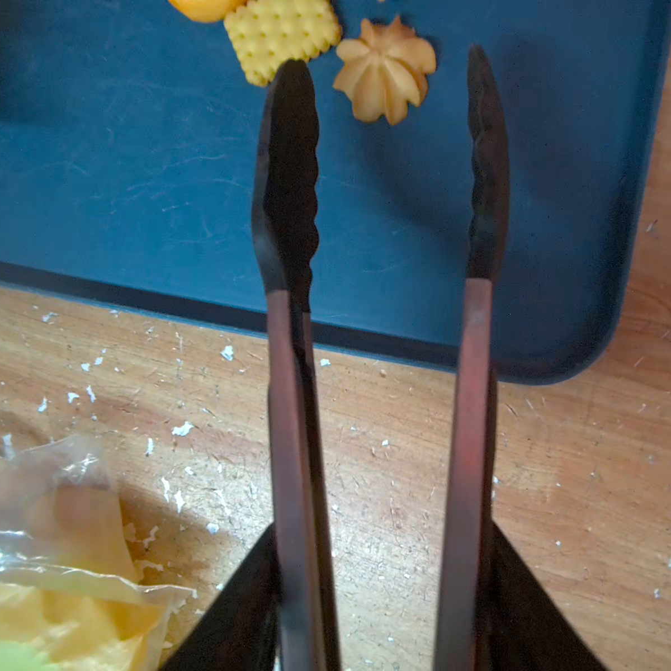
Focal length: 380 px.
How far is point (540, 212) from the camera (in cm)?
17.2
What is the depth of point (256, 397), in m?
0.192
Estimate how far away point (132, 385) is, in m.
0.199
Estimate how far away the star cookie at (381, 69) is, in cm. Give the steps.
Real span ≈ 4.0 cm
Edge pixels: (351, 39), (418, 106)
Span in pixels = √((418 - 351)² + (106 - 39)²) = 95 px
Depth = focal length · real span / span in pixels = 380 · 4.0 / 95 = 16.0 cm
